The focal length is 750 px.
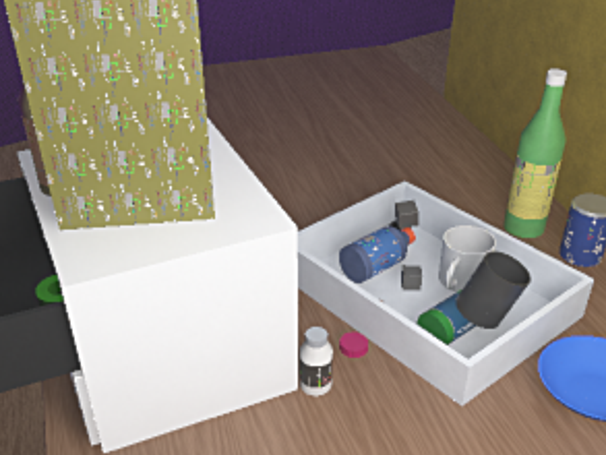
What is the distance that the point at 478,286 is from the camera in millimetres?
1055

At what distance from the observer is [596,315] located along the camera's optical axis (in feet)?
3.917

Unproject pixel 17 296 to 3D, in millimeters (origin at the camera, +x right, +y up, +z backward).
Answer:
(-386, -95, -1004)

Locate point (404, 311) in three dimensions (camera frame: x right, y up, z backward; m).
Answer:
(0.164, -0.137, -1.198)

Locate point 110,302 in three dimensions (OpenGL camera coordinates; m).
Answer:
(-0.219, -0.087, -0.844)

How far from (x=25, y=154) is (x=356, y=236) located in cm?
58.4

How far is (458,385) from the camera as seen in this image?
101.9cm

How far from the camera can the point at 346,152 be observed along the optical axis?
1.663 meters

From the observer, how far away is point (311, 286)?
1220mm

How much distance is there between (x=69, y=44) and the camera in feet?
2.575

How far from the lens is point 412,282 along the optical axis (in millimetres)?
1232

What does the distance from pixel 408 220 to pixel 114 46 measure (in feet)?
2.163

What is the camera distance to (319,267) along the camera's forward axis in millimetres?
1181

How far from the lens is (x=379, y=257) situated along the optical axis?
1236 mm
